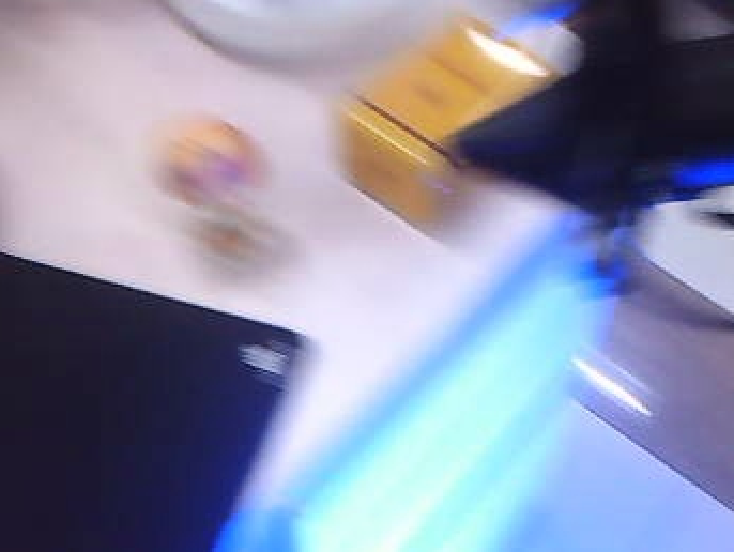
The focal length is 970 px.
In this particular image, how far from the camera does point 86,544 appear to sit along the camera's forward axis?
52.5 cm

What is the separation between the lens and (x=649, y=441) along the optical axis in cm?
136.9

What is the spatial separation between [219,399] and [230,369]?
2.1cm

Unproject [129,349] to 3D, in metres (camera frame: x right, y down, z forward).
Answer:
(-0.139, 0.045, 0.598)

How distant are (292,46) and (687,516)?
91.2cm

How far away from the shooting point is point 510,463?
1.01m

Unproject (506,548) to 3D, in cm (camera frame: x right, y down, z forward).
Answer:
(18.6, 36.9, 128.0)

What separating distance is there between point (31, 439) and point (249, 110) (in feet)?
0.92

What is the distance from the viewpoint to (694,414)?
1.39 m

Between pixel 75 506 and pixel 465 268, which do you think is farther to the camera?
pixel 465 268

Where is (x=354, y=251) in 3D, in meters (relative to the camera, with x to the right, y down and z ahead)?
(-0.008, -0.016, 0.645)

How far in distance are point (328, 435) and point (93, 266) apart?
19.1 centimetres

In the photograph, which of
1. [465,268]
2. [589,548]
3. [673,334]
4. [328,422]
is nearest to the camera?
[328,422]

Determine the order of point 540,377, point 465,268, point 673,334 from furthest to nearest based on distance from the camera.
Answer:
point 673,334, point 540,377, point 465,268

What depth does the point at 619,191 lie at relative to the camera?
14.62 inches

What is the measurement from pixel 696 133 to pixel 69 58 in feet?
1.73

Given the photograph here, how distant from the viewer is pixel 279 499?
55.8cm

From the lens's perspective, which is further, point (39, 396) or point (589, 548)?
point (589, 548)

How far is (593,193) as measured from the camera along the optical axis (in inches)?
15.41

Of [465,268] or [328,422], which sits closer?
[328,422]

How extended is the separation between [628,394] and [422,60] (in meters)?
0.89

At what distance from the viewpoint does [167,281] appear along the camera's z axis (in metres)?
0.63

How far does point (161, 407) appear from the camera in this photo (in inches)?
22.57
